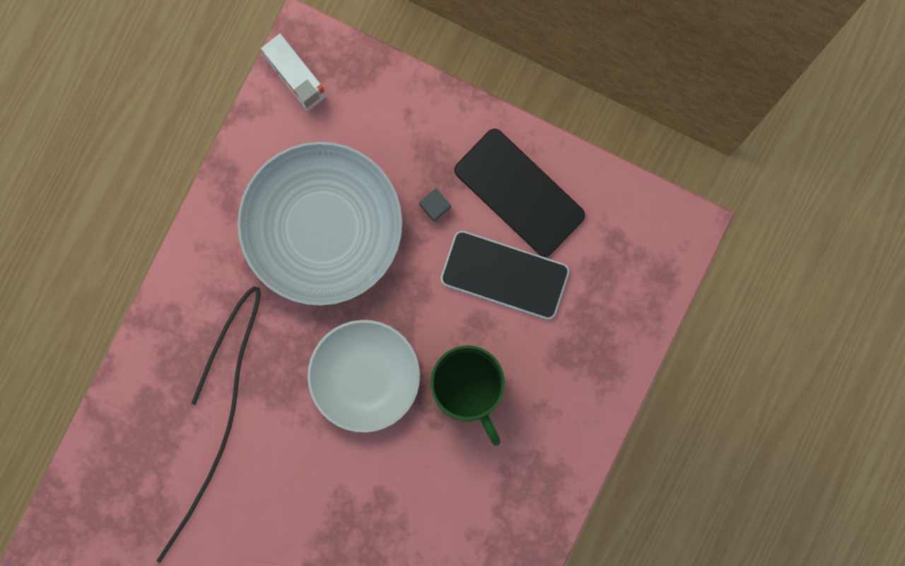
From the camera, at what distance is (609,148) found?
331.0cm

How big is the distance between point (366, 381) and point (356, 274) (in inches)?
4.98

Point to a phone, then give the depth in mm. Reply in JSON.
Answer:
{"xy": [520, 192], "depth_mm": 2431}

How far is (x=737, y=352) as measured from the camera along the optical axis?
3.279 metres

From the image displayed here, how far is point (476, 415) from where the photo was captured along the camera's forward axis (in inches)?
94.91

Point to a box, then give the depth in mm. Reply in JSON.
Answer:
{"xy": [293, 72], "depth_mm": 2389}

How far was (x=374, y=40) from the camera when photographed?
245.6 cm

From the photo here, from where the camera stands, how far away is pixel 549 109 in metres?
3.316

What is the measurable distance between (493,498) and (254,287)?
1.227 feet

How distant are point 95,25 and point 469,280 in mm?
1163

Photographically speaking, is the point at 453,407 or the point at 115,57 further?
the point at 115,57

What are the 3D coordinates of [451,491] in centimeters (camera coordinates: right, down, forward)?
(-0.1, 24.3, 240.7)

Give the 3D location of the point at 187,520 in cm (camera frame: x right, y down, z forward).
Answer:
(-30.9, 27.7, 239.9)

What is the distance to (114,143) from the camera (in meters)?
3.312

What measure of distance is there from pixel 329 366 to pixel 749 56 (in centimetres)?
70.2

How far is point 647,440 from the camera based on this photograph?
10.717 feet

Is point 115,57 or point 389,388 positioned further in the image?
point 115,57

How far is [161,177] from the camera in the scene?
3.306m
